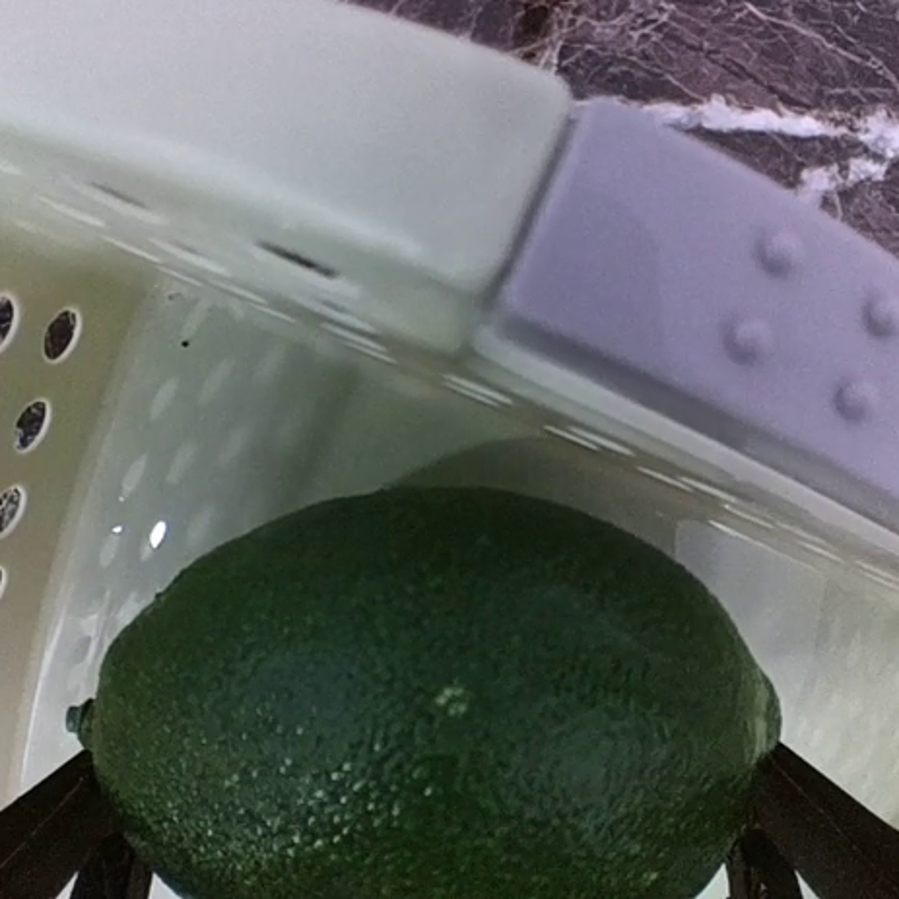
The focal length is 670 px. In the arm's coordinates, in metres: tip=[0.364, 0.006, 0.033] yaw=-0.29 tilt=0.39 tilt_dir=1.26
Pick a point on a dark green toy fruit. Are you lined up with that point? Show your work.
Dark green toy fruit: at (410, 694)
Spot straight below the gripper: (440, 721)
Error right in the image ≈ -0.003 m
Error up in the image ≈ 0.030 m
Image right, in the arm's axes = (cos(yaw), sin(yaw)) = (cos(-0.29), sin(-0.29)) = (0.958, -0.286)
Image up, in the arm's axes = (-sin(yaw), cos(yaw)) = (0.286, 0.958)
Move = error right * image right + error up * image up = -0.003 * (0.958, -0.286) + 0.030 * (0.286, 0.958) = (0.006, 0.030) m
New position = tip + move = (0.364, 0.006) + (0.006, 0.030) = (0.370, 0.036) m
Distance to move = sqrt(0.006^2 + 0.030^2) = 0.031 m
Lined up (within 0.02 m)? 0.031 >= 0.02, so no
